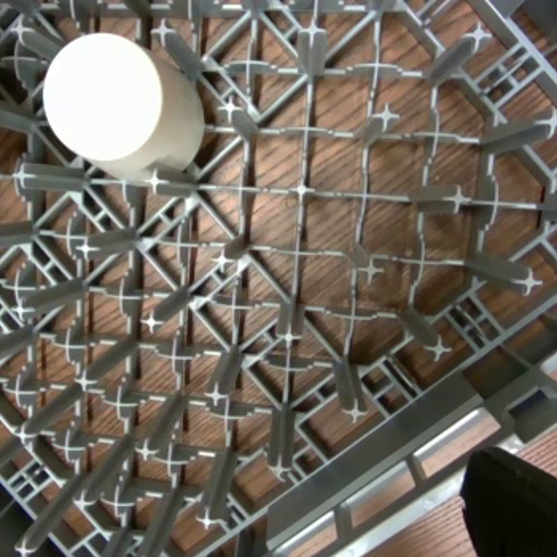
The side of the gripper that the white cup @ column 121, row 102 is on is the left.
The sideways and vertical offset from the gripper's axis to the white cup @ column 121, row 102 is 1.9 in to the left and 1.9 in up.
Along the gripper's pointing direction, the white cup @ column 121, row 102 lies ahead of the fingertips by 7.1 in.
